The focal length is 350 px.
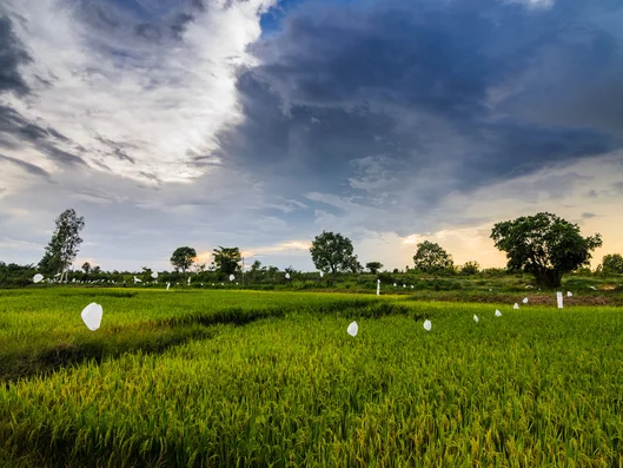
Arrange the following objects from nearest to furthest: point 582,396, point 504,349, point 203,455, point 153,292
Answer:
point 203,455
point 582,396
point 504,349
point 153,292

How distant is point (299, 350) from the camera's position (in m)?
5.61

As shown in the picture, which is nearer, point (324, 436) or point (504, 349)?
point (324, 436)

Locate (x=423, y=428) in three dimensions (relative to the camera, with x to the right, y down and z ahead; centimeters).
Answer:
(89, 155, 278)

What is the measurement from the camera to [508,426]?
2760mm

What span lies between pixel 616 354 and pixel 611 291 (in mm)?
23559

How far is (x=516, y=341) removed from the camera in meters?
6.49

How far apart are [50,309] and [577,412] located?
41.6 feet

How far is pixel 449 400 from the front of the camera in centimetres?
346

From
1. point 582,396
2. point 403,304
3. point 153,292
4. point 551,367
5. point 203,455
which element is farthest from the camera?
point 153,292

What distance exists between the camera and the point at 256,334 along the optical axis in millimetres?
7514

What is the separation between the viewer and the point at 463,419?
3.08 m

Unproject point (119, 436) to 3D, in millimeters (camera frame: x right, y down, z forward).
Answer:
(-1470, 1554, 2652)

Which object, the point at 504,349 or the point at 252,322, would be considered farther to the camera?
the point at 252,322

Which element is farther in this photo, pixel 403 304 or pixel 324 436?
pixel 403 304

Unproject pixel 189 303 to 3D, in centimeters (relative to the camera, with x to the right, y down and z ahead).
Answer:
(-458, 261, 1297)

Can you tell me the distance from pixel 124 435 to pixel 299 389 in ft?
5.48

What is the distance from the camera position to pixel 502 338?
22.4 ft

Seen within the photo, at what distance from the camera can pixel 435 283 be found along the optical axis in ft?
118

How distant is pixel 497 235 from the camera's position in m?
33.4

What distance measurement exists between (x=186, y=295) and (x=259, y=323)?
32.7 ft

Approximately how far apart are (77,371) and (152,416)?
2287 millimetres

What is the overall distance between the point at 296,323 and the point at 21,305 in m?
9.06
